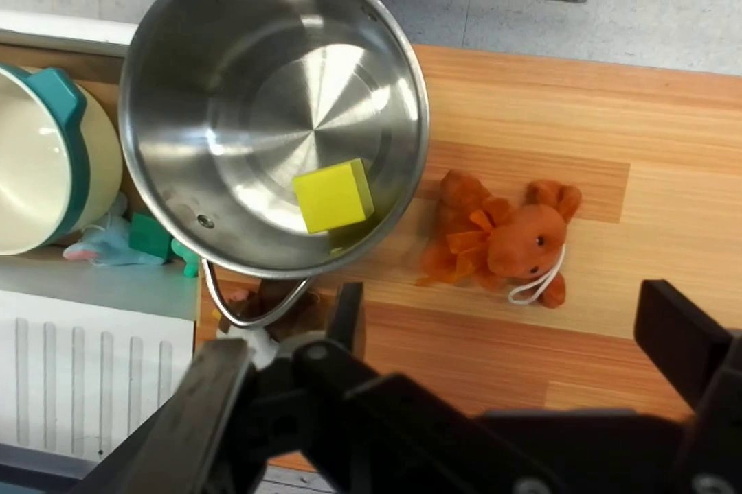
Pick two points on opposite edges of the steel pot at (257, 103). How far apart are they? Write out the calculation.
True size ≈ 13.0 cm
Edges: (148, 207), (402, 31)
Size in pixels = √((402 - 148)² + (207 - 31)²) = 309 px
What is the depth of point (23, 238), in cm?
35.5
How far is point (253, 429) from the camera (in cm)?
10.9
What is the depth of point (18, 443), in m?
0.326
